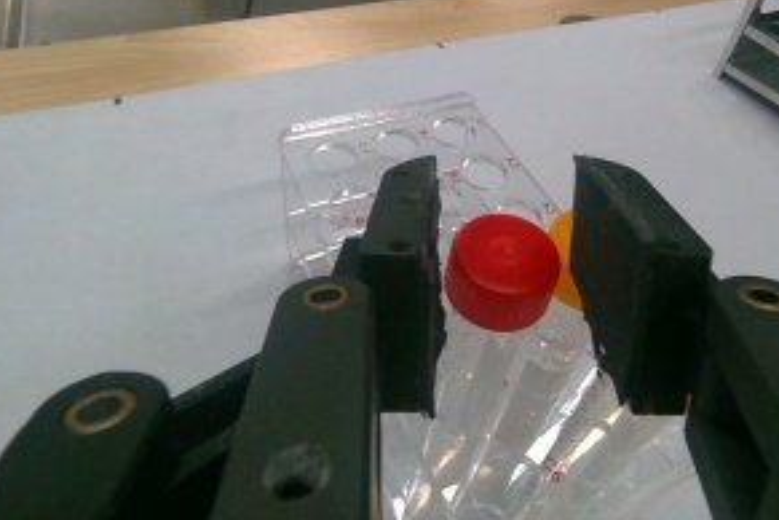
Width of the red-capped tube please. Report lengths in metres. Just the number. 0.017
